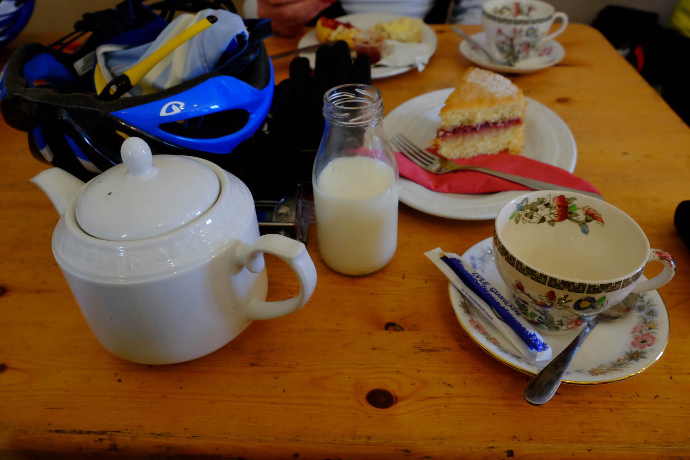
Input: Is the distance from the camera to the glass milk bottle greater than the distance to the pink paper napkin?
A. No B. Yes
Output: A
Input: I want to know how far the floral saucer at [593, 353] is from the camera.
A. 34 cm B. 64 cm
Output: A
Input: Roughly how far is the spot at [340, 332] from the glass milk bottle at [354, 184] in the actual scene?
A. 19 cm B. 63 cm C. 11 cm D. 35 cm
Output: C
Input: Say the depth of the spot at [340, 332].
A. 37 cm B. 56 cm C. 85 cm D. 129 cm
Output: A
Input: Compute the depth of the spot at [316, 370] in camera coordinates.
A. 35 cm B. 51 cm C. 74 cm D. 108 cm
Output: A
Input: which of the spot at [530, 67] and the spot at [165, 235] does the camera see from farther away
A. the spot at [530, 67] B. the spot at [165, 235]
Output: A
